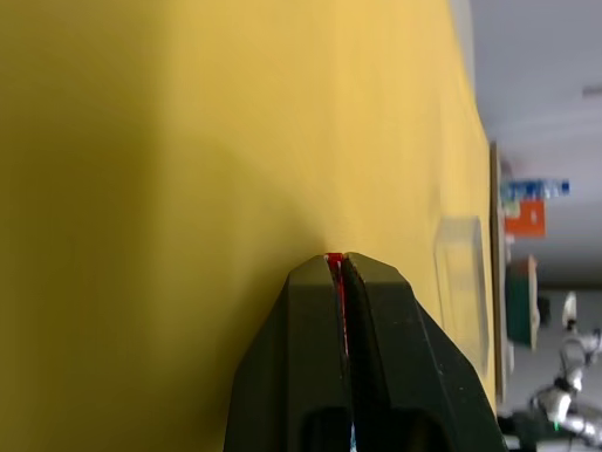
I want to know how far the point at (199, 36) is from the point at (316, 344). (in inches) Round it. Roughly 2 in.
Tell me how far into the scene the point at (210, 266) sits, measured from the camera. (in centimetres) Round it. Roughly 8 cm.
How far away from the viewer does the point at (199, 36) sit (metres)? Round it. Roughly 0.08 m.
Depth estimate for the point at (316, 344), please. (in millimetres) Roughly 64 mm.
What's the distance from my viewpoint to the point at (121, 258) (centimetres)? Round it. Roughly 6 cm.
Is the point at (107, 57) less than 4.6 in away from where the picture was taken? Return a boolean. True
